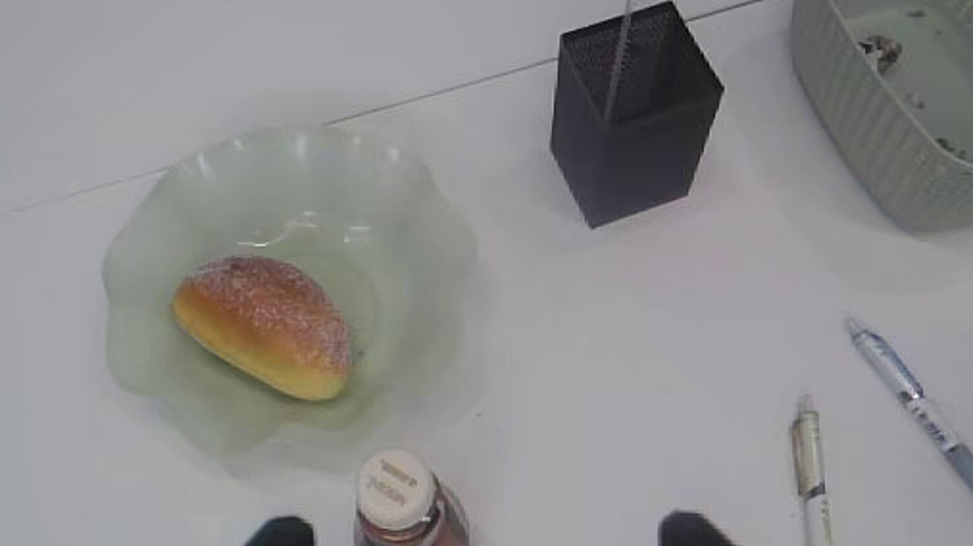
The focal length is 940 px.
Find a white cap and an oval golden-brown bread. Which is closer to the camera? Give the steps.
White cap: pixel (395, 491), depth ≈ 38.2 cm
Oval golden-brown bread: pixel (258, 312), depth ≈ 53.1 cm
Comparison: 38.2 < 53.1
Closer to the camera: white cap
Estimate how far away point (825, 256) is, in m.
0.61
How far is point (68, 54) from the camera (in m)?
0.70
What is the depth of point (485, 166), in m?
0.65
